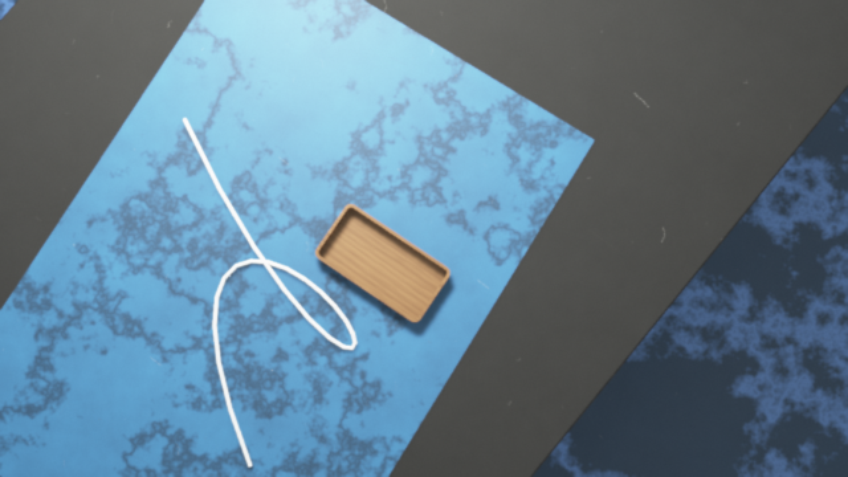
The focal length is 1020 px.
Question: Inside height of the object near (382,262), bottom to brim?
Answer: 0.013m

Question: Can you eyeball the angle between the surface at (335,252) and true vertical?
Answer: 90°

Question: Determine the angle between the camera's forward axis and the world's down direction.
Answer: 6°

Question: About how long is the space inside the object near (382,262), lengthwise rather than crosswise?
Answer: 0.110m

